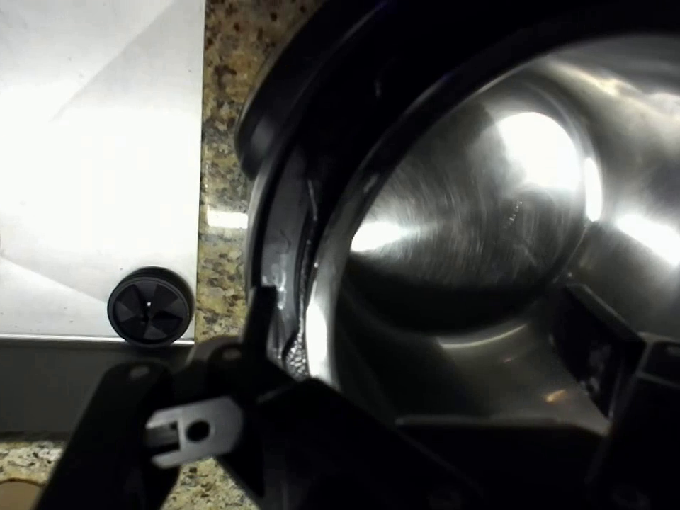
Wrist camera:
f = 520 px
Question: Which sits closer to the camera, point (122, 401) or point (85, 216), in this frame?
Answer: point (122, 401)

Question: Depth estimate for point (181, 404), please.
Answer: 10.9cm

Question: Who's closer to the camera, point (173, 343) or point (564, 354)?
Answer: point (564, 354)

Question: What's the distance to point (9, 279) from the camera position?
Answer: 51.7cm

